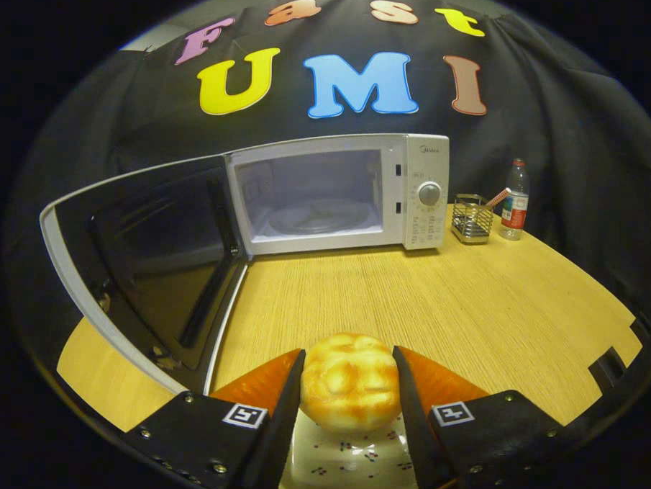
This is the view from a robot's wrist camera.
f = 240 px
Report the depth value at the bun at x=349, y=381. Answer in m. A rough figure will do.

~0.10 metres.

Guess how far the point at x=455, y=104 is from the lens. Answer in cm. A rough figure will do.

~54 centimetres.

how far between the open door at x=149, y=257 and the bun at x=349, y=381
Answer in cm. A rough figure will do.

~18 centimetres.

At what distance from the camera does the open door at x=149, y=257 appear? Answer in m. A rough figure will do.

~0.16 metres.

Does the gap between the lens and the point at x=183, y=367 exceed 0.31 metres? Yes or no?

No.

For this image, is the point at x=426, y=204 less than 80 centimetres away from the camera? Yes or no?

Yes.

